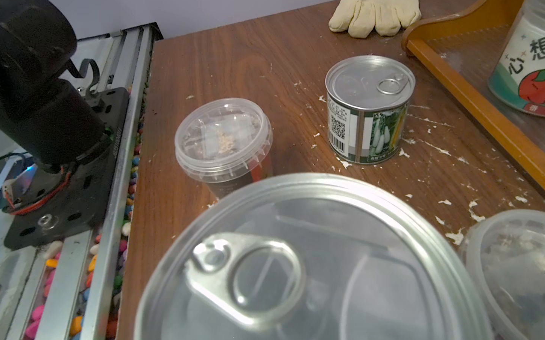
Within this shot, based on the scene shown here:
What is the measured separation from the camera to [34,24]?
212 mm

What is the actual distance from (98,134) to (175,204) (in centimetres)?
11.8

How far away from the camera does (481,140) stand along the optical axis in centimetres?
21.5

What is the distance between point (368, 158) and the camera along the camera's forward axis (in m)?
0.22

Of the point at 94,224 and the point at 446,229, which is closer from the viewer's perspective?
the point at 446,229

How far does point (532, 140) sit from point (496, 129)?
0.128ft

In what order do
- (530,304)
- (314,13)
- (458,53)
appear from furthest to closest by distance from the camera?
(314,13)
(458,53)
(530,304)

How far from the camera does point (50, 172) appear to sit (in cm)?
27.1

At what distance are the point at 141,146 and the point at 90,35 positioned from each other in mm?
337

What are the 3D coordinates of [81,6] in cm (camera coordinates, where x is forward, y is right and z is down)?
(47.3, -32.3, -26.3)

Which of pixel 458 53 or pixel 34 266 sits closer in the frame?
pixel 34 266

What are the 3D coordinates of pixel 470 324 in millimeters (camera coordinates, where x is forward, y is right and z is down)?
(66, 56, 41)

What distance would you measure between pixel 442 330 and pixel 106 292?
232mm

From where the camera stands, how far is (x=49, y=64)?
22.5 cm

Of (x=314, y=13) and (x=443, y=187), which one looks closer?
(x=443, y=187)

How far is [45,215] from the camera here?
252 millimetres

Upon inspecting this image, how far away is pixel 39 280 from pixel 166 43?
1.200 feet

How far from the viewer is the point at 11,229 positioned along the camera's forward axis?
253 millimetres

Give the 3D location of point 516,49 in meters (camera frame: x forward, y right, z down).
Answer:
(0.193, 0.218, -0.100)

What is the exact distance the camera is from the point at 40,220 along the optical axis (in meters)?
0.25

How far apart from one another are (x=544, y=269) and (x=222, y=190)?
186 mm

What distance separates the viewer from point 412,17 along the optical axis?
1.144 ft

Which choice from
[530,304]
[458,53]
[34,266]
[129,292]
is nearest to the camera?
[530,304]
